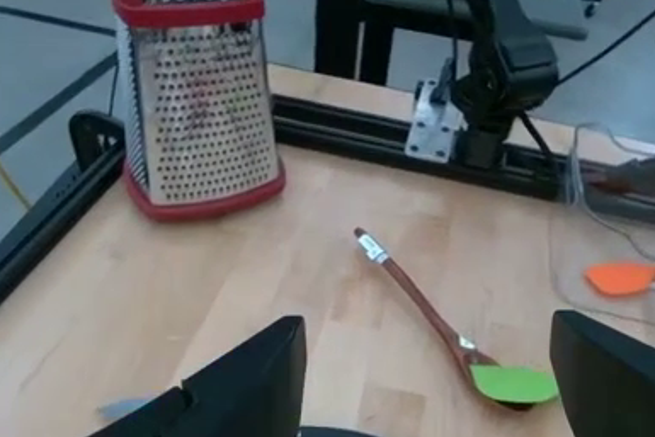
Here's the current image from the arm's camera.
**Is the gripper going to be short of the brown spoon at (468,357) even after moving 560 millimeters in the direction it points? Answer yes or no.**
no

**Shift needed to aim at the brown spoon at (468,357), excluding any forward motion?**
right by 65 millimeters and down by 187 millimeters

